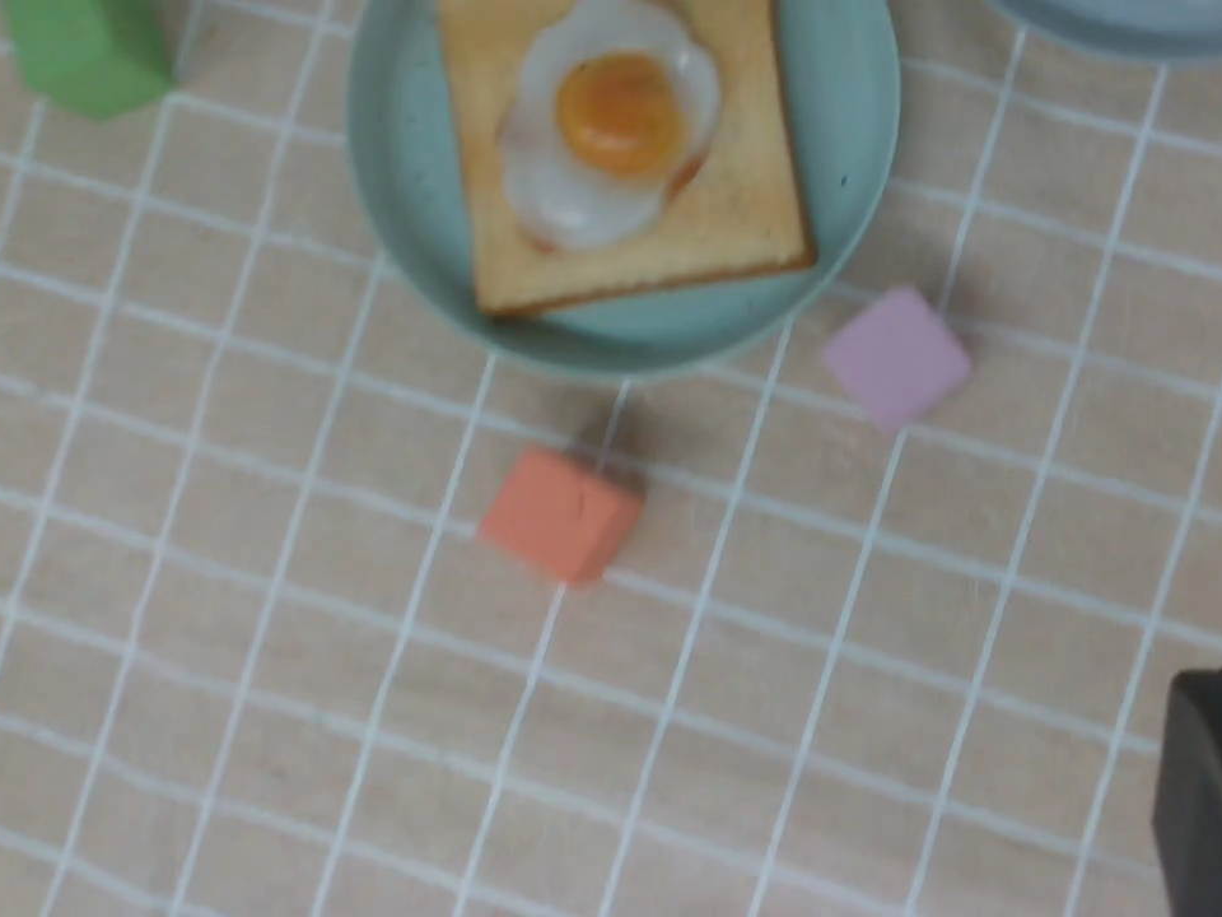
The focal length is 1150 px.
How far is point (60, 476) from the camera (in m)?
0.43
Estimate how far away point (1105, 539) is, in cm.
38.4
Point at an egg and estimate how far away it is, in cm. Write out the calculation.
Location: (615, 110)
Endpoints: (517, 96), (703, 157)
Apparent span = sqrt((703 - 517)^2 + (157 - 96)^2) = 196 px
Physical span ≈ 6.7 cm
Distance = focal length * physical span / apparent span = 1150 * 6.7 / 196 = 39.3 cm
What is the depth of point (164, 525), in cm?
42.2
